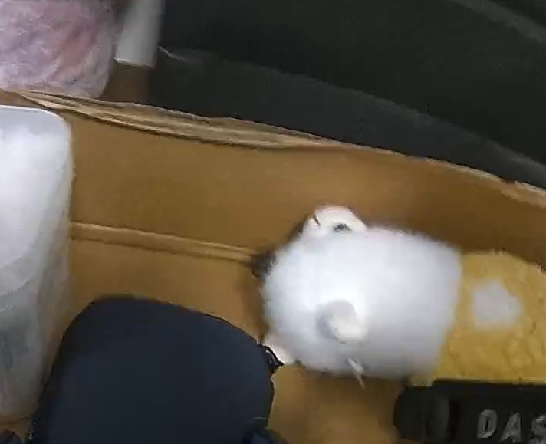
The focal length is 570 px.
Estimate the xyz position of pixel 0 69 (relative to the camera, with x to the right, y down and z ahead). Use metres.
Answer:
(-0.132, -0.081, 0.259)

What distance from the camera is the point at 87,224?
0.759 ft

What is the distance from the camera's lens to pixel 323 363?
19.7 cm

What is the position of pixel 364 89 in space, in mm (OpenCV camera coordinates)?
(44, -61, 259)

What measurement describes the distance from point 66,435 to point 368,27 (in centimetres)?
20.0

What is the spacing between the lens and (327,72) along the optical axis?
0.836 ft

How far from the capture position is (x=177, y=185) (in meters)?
0.220

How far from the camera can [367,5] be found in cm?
23.3

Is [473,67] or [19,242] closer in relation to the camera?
[19,242]

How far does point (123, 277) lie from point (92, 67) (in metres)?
0.130

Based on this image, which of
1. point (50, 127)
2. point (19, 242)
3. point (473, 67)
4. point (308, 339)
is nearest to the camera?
point (19, 242)

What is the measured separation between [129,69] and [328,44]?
15.2cm

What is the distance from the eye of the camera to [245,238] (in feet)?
0.787

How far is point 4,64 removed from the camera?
10.17 inches

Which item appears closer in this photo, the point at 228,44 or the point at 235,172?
the point at 235,172

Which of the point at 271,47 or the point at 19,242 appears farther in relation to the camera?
the point at 271,47

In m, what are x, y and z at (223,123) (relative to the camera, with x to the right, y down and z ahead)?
(-0.017, -0.036, 0.206)

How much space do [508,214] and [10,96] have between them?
0.201 m

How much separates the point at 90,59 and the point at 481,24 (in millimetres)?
196

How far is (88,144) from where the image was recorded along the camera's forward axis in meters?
0.204

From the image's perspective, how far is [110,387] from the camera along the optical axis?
0.524 ft

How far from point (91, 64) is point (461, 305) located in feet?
0.718

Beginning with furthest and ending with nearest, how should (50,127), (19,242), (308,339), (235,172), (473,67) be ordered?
(473,67) → (235,172) → (308,339) → (50,127) → (19,242)
